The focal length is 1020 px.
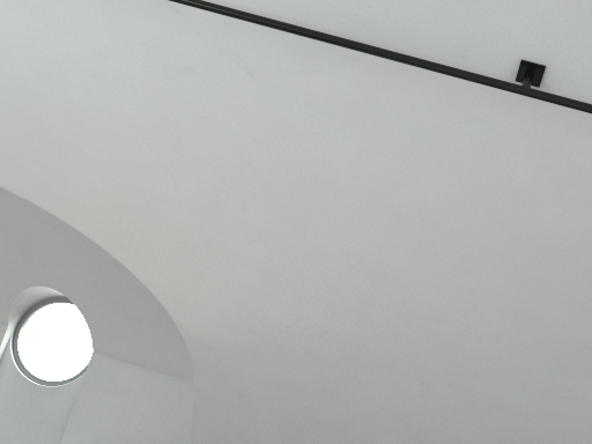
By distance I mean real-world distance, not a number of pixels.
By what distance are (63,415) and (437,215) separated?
499 cm

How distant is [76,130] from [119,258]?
0.94 m

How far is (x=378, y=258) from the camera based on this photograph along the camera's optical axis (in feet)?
18.6

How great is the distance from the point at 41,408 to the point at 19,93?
422 cm

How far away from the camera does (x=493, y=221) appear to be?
526cm

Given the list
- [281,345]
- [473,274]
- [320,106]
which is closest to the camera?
[320,106]

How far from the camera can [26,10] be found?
534cm

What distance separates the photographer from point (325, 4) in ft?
15.6

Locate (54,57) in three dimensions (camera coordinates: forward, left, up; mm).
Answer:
(5478, 1264, 867)

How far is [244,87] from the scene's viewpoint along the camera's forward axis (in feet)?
17.1

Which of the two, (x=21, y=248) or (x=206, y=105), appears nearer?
(x=206, y=105)

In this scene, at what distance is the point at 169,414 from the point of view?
29.2 ft

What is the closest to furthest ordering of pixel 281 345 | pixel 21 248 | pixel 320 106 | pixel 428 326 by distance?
pixel 320 106
pixel 428 326
pixel 281 345
pixel 21 248

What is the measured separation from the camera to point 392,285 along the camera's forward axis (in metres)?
5.77

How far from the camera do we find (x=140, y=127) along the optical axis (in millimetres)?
5606

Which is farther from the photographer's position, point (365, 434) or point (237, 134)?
point (365, 434)

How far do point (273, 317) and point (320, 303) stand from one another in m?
0.36

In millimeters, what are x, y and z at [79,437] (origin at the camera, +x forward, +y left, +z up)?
(8929, 1854, -1850)

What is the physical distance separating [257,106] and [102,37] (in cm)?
86

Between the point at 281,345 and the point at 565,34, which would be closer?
the point at 565,34

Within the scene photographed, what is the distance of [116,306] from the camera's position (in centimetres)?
869

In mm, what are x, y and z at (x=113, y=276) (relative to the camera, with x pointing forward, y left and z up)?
(8501, 1485, -449)

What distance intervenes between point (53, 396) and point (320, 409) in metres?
3.40
